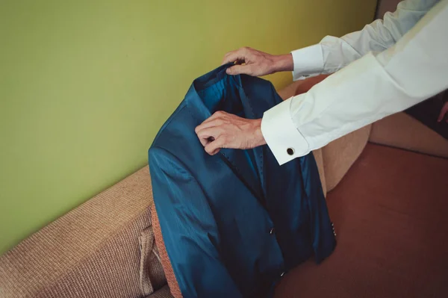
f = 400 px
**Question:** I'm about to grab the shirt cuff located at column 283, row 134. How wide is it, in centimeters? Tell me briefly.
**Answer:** The width of the shirt cuff located at column 283, row 134 is 5.7cm.

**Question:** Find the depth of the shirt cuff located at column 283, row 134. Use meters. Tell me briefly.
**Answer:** The distance between the lens and the shirt cuff located at column 283, row 134 is 0.683m.

